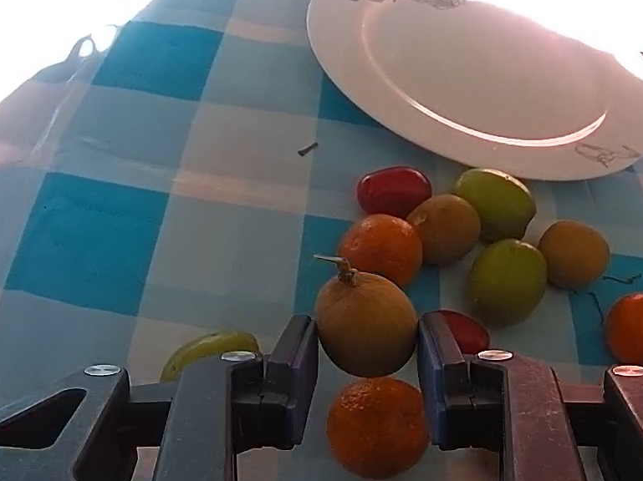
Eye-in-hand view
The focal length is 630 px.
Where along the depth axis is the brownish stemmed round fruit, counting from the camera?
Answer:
5.8 inches.
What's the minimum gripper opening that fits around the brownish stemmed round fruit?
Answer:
1.0 inches.
